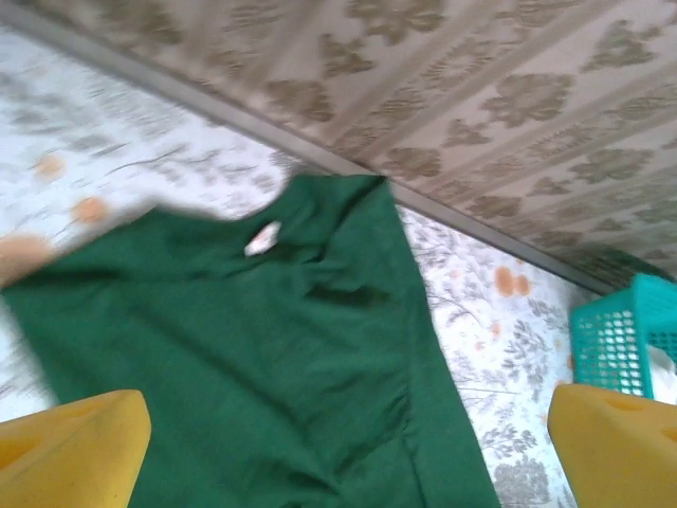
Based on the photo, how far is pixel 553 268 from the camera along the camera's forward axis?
2.023 feet

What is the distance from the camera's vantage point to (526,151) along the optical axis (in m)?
0.400

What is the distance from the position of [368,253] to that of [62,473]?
34.7cm

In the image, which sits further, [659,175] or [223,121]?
[659,175]

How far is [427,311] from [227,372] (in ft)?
0.723

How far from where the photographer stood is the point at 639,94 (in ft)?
1.031

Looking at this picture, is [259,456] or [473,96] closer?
[259,456]

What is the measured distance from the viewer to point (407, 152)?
1.395ft

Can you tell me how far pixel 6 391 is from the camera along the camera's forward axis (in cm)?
23.9

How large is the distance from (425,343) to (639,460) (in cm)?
36.9

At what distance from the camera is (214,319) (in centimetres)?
31.1

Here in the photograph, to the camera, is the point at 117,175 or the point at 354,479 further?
the point at 354,479

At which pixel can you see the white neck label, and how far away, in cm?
(261, 238), 35.1 cm

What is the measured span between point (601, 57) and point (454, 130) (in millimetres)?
126

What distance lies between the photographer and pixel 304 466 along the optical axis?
0.325 m

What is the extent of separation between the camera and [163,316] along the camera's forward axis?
29.2cm

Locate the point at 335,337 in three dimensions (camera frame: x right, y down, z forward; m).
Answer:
(-0.006, 0.073, 0.368)

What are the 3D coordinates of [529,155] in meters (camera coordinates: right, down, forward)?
(0.184, -0.098, 0.404)
